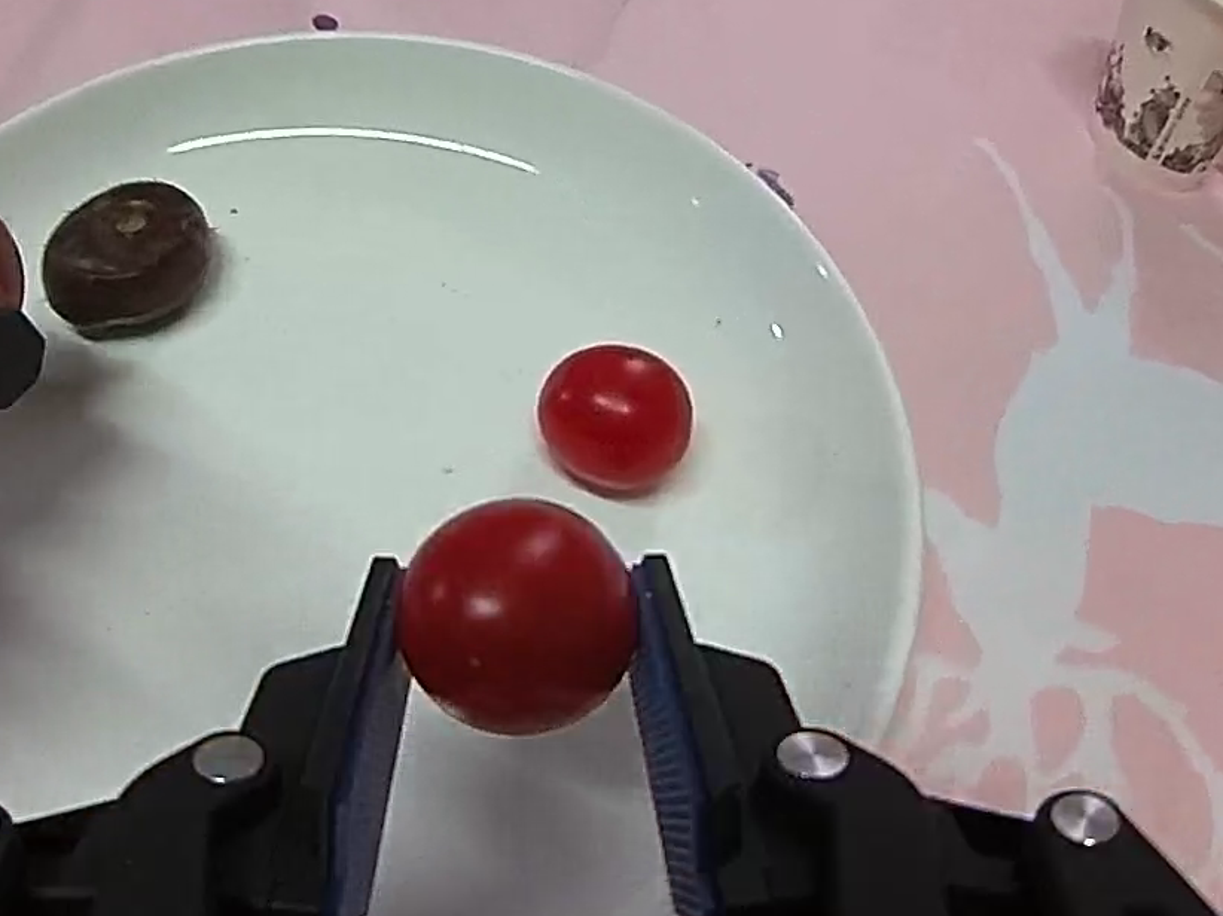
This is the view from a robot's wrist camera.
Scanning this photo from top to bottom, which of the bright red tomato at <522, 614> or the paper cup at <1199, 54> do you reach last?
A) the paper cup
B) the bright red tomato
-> B) the bright red tomato
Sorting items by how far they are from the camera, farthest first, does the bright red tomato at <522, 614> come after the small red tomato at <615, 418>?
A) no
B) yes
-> B) yes
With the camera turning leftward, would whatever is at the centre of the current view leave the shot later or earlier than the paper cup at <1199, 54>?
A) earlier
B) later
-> B) later
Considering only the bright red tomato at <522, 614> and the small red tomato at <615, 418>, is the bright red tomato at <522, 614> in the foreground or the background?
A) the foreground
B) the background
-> A) the foreground
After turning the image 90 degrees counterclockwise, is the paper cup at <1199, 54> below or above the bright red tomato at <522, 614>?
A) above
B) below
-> A) above
